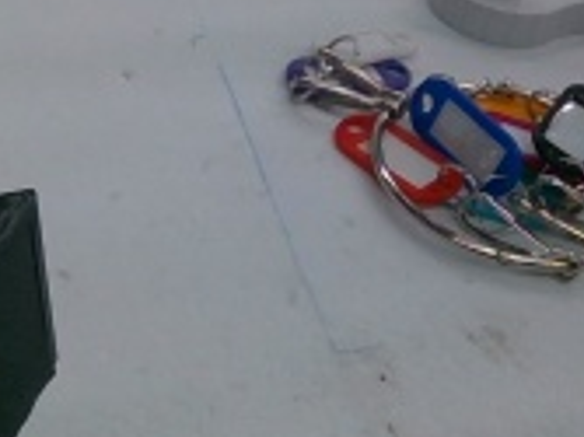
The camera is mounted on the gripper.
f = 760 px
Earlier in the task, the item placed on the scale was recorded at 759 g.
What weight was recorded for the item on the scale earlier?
The recorded weight was 759 g.
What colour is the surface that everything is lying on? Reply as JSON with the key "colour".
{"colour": "white"}
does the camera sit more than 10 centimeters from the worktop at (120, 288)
Yes.
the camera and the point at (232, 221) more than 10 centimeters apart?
Yes.
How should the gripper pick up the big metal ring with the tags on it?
Pinch the exposed metal of the ring and lift slowly, since the attached tags will swing and dangle.
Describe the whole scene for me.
A bunch of colourful plastic tags on a large metal ring lies towards the right of a pale surface with a thin blue line drawn on it. A dark object shows at the left edge, and part of a grey, curved object is visible at the top right. The surface has a few small marks and smudges.
